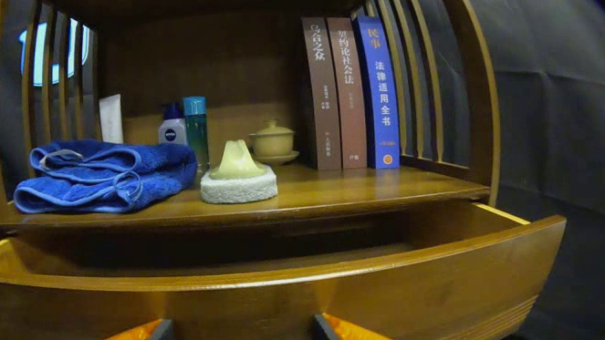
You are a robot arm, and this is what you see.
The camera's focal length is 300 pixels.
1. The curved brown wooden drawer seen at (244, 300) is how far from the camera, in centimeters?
about 12.7 centimeters
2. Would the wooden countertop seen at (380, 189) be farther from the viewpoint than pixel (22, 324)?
yep
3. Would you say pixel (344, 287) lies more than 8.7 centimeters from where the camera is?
yep
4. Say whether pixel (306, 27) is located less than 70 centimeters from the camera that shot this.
yep
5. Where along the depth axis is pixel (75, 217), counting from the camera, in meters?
about 0.210 meters
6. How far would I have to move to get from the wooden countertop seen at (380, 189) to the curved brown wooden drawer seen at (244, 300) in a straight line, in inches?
about 8.2 inches
